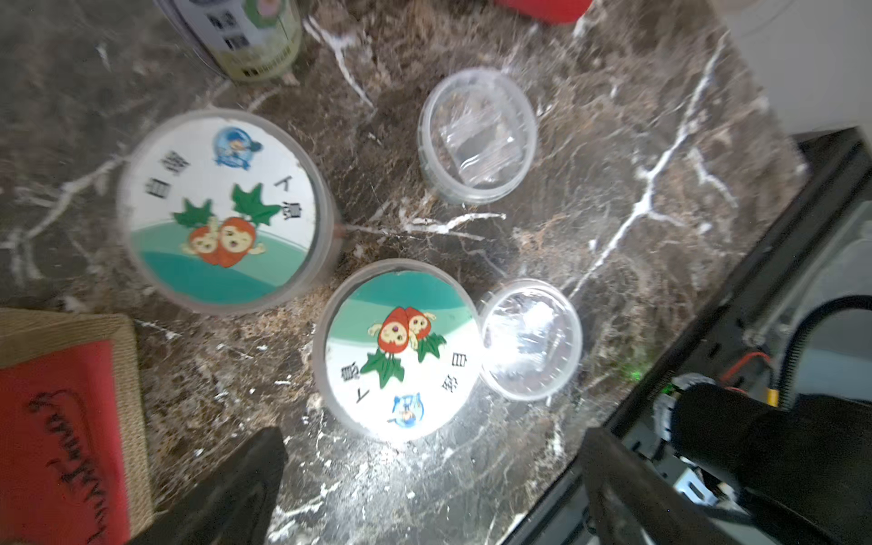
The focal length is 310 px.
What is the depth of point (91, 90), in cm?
19.5
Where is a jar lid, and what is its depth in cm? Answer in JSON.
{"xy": [398, 334], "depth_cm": 14.7}
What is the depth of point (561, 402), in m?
0.259
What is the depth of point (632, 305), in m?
0.268
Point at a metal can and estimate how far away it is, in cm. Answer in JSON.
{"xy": [243, 37], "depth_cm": 17.3}
